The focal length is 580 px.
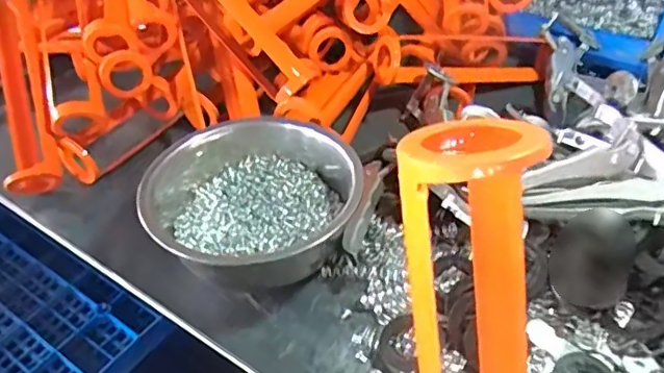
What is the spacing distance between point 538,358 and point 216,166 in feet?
1.098

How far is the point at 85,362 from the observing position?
68.9 cm

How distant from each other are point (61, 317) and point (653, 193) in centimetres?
66.9

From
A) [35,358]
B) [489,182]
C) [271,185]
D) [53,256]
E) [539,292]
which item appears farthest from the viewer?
[53,256]

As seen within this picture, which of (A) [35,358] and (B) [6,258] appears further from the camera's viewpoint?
(B) [6,258]

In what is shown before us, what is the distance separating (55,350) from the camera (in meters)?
0.692

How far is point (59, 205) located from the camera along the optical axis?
1.941ft

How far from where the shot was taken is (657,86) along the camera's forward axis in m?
0.604

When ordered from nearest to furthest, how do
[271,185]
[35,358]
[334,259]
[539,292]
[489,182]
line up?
1. [489,182]
2. [539,292]
3. [334,259]
4. [271,185]
5. [35,358]

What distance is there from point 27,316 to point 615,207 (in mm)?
682

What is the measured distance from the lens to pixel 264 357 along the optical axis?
44.6 centimetres

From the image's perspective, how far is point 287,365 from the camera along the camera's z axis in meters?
0.442

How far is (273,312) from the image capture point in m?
0.479

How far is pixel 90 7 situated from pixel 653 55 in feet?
2.065

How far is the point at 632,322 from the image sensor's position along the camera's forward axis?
43.4 centimetres

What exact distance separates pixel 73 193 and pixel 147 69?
0.152 m

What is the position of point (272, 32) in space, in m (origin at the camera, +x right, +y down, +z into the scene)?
(-0.063, -0.161, 0.610)

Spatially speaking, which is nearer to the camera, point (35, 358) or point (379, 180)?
point (379, 180)

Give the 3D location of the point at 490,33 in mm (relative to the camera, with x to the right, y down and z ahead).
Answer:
(186, -179, 682)

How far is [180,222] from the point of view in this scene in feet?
1.737

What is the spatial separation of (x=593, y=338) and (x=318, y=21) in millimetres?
433

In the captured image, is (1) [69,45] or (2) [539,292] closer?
(2) [539,292]

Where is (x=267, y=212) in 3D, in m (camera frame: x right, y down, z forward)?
(-0.060, 0.024, 0.546)
